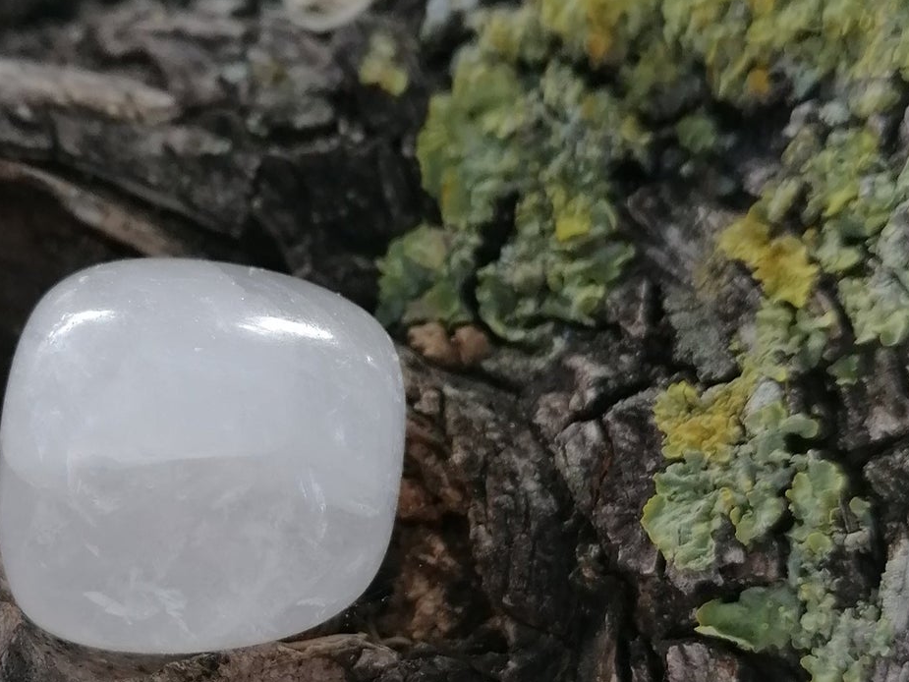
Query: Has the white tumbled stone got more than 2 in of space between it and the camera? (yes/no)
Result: Yes
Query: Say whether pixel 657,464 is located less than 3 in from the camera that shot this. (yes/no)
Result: No
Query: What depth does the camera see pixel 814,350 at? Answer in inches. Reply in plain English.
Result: In camera coordinates, pixel 814,350 has a depth of 5 in.
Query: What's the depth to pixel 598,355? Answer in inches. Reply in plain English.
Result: Pixel 598,355 appears at a camera distance of 5 in.
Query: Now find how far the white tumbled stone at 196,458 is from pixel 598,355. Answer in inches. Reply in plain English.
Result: Pixel 598,355 and the white tumbled stone at 196,458 sit about 1 in from each other.
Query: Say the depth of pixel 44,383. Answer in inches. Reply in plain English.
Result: Pixel 44,383 appears at a camera distance of 5 in.
